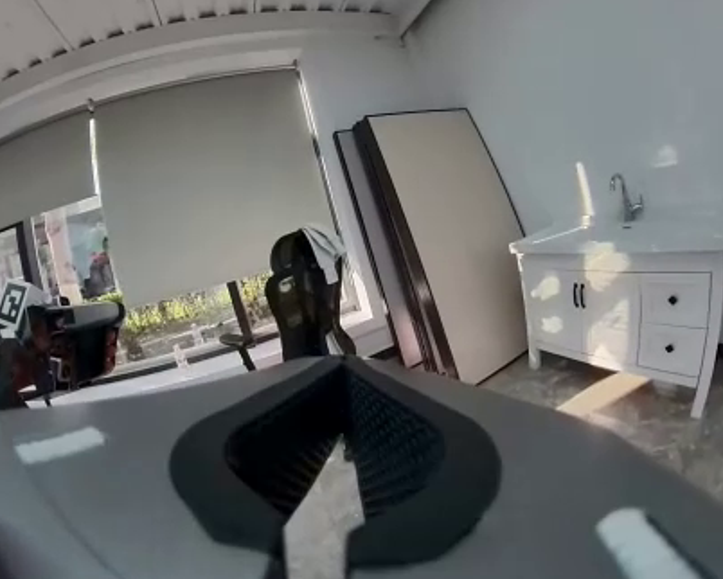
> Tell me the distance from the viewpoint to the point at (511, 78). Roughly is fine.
~1.3m
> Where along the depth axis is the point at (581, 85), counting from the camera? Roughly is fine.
~1.0m
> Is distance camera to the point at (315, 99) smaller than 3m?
yes
